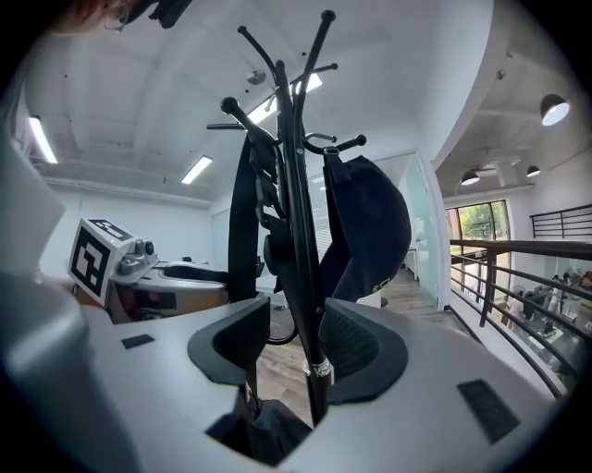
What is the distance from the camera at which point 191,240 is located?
3.64 m

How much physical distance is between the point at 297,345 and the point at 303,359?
0.26 meters

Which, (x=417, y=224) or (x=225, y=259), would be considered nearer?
(x=417, y=224)

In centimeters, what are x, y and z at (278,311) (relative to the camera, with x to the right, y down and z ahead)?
(-35.0, 149.7, 242.8)

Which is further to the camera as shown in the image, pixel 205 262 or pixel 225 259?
pixel 225 259

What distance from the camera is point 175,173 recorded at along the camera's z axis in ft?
10.35

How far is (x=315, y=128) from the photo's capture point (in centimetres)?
230.7

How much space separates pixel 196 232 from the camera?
3.78 m

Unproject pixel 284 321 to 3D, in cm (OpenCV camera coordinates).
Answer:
(-20.9, 144.3, 203.0)

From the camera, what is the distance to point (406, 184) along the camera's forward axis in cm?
194.8

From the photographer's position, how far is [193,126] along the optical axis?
203.1 centimetres

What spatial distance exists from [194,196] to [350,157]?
4.35 metres

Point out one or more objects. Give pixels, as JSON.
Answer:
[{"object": "wide dark strap", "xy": [243, 213]}]

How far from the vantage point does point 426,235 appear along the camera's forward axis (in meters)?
1.75

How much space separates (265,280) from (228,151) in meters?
3.07

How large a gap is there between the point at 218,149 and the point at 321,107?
245.7 centimetres

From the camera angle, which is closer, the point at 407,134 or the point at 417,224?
the point at 407,134

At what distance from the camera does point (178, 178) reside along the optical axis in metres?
3.23
